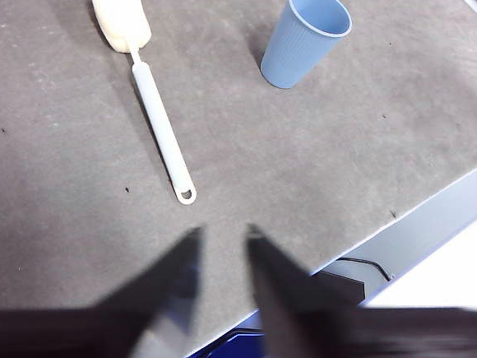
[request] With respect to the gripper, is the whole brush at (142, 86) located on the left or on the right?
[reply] Going by the photo, left.
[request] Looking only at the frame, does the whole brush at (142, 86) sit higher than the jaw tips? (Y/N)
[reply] Y.
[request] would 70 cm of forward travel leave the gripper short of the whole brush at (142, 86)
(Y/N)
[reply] N
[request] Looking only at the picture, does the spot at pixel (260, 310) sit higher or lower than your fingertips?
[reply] In the picture, the spot at pixel (260, 310) appears lower than the fingertips.
